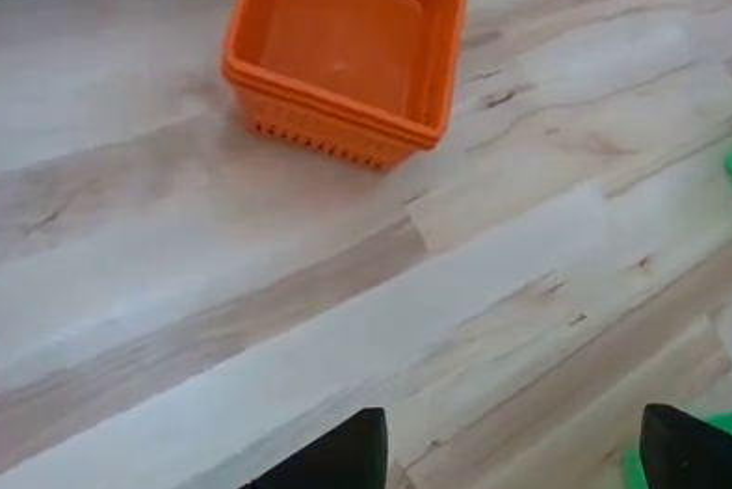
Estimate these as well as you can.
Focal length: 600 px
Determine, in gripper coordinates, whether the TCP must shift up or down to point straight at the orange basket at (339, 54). up
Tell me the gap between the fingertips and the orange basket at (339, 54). 33cm
